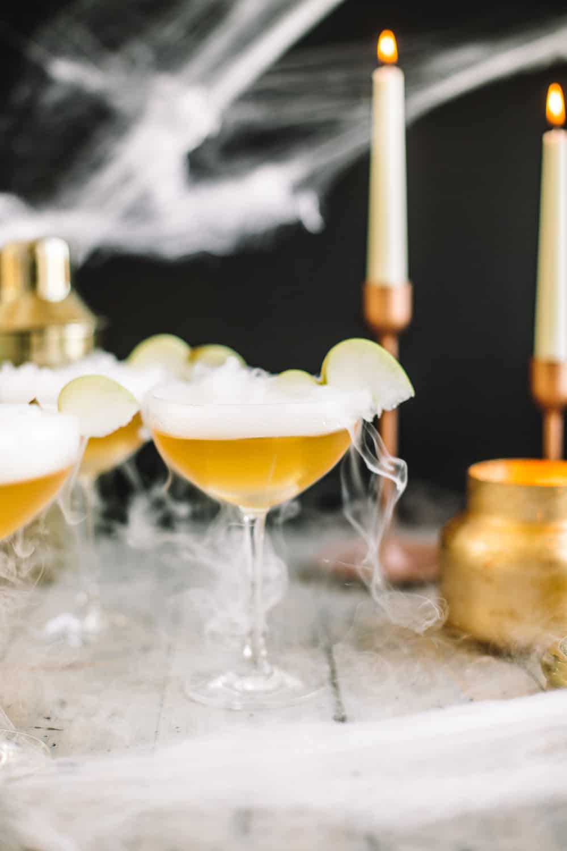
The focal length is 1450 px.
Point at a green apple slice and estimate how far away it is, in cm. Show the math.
Location: (367, 372)
Edges: (327, 353), (414, 395)
Size in pixels = √((414 − 327)² + (395 − 353)²) = 97 px
True size ≈ 4.6 cm
Distance = focal length × true size / size in pixels = 1450 × 4.6 / 97 = 68.8 cm
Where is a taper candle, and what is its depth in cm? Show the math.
Location: (386, 173)
Edges: (386, 285), (389, 30)
Size in pixels = √((389 − 386)² + (285 − 30)²) = 255 px
True size ≈ 14.6 cm
Distance = focal length × true size / size in pixels = 1450 × 14.6 / 255 = 83.0 cm
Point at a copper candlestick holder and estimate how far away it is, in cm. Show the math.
Location: (388, 333)
Edges: (386, 286), (391, 454)
Size in pixels = √((391 − 386)² + (454 − 286)²) = 168 px
True size ≈ 9.8 cm
Distance = focal length × true size / size in pixels = 1450 × 9.8 / 168 = 84.6 cm
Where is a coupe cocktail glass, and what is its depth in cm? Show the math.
Location: (255, 487)
Edges: (248, 405), (255, 706)
Size in pixels = √((255 − 248)² + (706 − 405)²) = 301 px
True size ≈ 14.7 cm
Distance = focal length × true size / size in pixels = 1450 × 14.7 / 301 = 70.8 cm
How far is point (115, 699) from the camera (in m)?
0.72
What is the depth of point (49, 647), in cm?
79.3
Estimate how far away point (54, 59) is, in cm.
96.9
